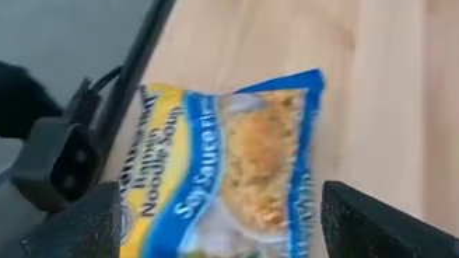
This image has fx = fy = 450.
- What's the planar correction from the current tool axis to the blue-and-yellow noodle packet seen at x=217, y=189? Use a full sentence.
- The in-plane displacement from the gripper axis to the blue-and-yellow noodle packet seen at x=217, y=189 amounts to 0.6 cm right and 6.1 cm down.
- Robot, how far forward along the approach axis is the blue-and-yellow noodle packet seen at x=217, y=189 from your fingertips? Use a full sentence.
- Measured along the approach axis, the fingertips are short of the blue-and-yellow noodle packet seen at x=217, y=189 by 11.2 cm.
